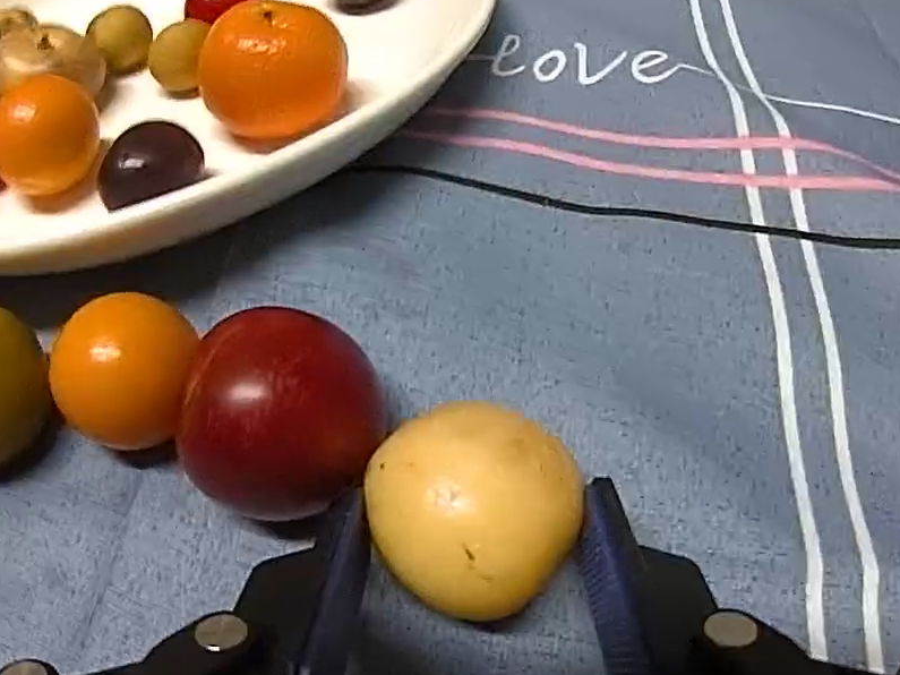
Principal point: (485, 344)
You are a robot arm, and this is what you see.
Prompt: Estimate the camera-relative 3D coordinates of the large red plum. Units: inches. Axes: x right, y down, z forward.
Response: (-1.3, 0.6, 4.5)

